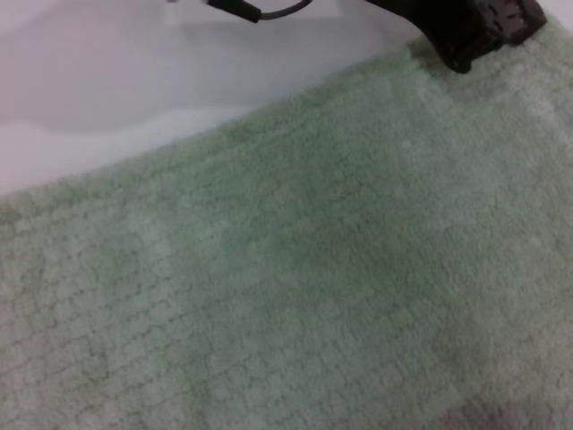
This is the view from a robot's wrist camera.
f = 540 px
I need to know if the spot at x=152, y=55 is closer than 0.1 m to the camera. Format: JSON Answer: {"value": false}
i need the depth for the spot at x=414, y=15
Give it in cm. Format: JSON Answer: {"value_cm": 24.9}
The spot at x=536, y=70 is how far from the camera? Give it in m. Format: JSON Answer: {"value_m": 0.282}
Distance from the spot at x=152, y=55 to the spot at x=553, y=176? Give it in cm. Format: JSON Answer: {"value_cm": 20.8}
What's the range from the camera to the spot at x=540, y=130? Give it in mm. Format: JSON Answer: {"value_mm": 265}
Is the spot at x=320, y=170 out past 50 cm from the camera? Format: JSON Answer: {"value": false}
